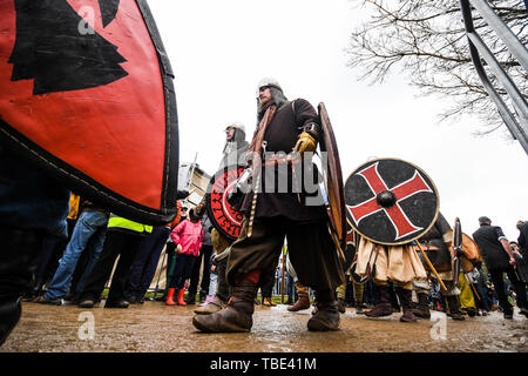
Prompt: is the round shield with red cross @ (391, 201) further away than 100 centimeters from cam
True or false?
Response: True

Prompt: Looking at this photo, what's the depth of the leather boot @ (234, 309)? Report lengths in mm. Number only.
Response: 1655

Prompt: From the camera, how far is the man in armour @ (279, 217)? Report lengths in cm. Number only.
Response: 184.4

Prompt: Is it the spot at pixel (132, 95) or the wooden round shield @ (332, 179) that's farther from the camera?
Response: wooden round shield @ (332, 179)

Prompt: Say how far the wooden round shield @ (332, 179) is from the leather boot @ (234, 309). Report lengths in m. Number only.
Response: 0.929

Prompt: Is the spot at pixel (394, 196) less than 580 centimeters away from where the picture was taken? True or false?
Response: True

